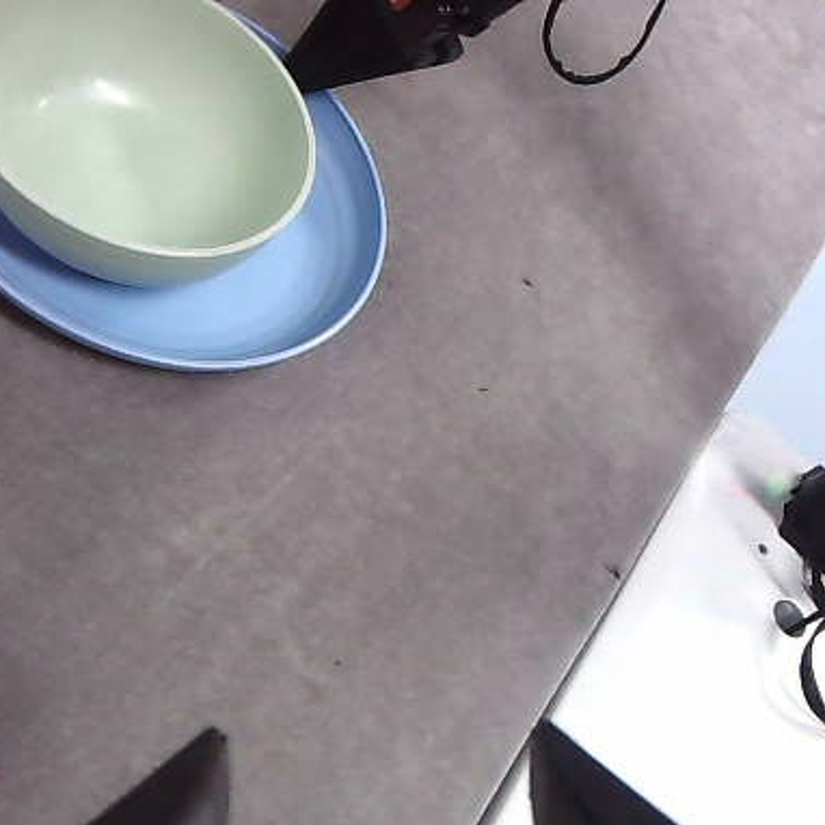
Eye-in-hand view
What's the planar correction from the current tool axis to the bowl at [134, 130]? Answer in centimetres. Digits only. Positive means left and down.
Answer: 11.1, -8.0
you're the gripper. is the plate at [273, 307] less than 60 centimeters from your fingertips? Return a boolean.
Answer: true
